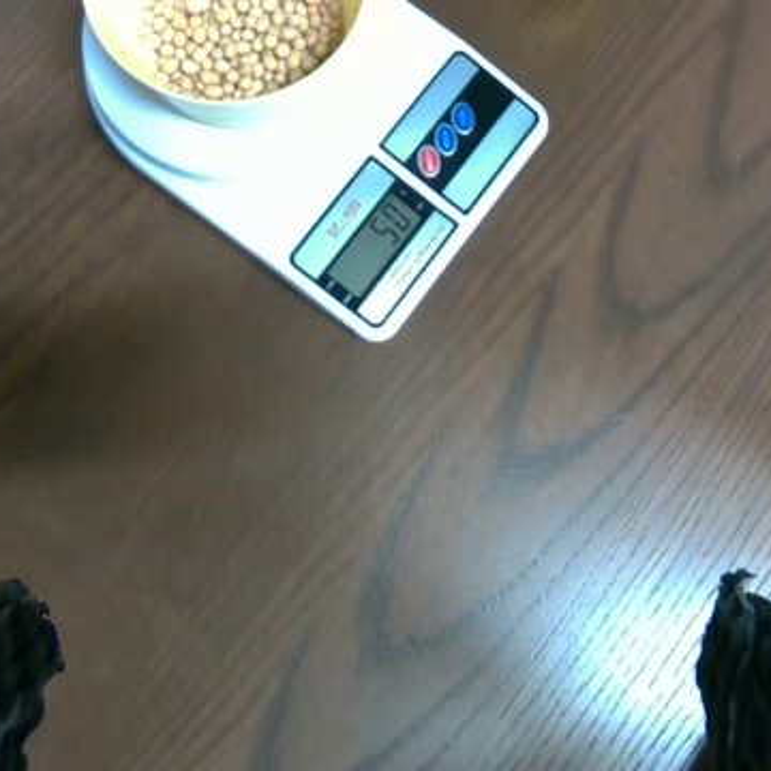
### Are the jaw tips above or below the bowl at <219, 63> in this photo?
Below

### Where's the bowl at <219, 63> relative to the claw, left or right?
Left

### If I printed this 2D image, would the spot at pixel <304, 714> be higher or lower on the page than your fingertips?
Lower

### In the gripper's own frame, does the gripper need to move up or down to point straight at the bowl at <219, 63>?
Up

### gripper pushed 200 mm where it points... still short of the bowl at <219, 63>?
Yes

